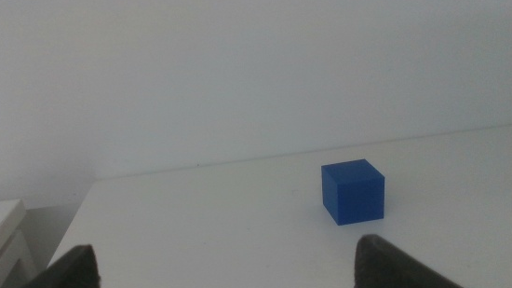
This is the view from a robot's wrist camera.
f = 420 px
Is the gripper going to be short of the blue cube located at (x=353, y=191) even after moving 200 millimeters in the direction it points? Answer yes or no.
Yes.
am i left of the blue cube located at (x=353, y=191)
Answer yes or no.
Yes.
